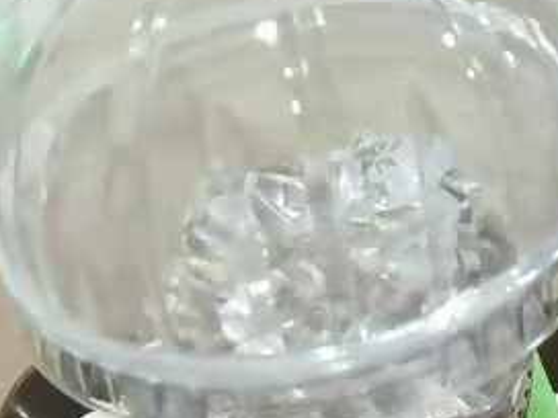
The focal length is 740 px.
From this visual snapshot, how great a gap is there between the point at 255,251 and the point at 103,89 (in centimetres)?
2.6

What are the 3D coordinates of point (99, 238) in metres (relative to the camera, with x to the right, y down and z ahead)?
(-0.021, 0.004, 0.085)

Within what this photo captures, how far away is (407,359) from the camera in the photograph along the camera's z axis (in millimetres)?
76

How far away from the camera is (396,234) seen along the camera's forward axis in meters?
0.079

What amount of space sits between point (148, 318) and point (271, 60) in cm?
3.2

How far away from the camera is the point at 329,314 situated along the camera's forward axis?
0.079m

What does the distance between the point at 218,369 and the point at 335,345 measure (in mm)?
13

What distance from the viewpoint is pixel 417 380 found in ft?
0.259

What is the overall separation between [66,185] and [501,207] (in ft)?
0.165

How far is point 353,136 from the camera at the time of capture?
8.1 cm

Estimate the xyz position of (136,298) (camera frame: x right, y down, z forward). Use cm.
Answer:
(-1.6, 1.0, 8.4)

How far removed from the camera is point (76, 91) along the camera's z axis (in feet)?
0.286

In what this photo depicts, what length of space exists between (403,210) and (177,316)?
0.091 feet

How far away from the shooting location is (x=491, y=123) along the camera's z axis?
81 mm

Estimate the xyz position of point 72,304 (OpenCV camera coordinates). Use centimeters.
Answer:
(-2.4, 1.1, 8.5)

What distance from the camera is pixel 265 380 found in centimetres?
7.6

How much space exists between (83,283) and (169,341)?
0.48 inches

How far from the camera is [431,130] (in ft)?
0.264
